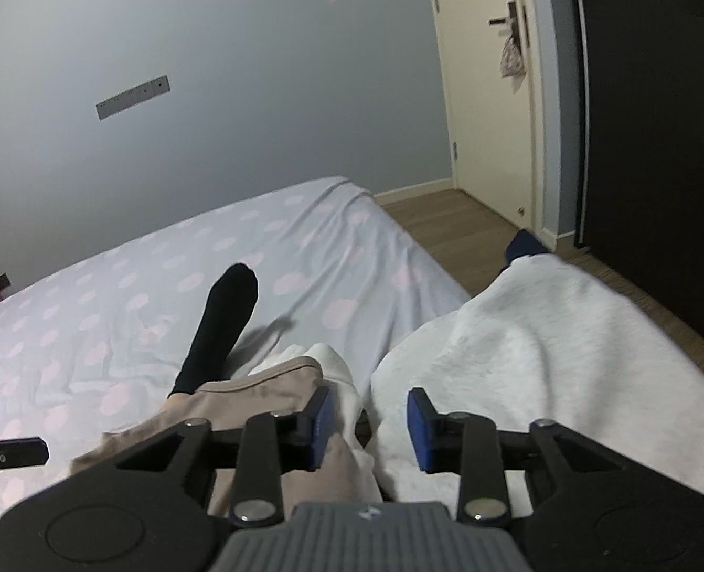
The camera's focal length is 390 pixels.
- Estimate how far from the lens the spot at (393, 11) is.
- 1539 millimetres
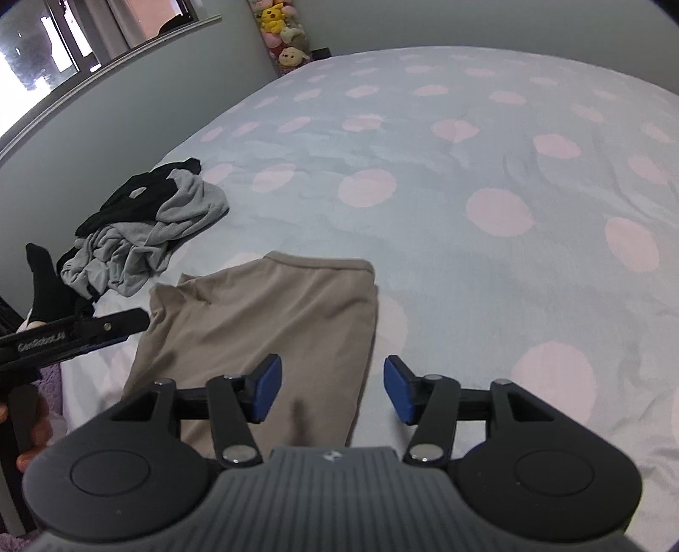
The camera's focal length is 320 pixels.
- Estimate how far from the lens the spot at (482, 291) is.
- 213 millimetres
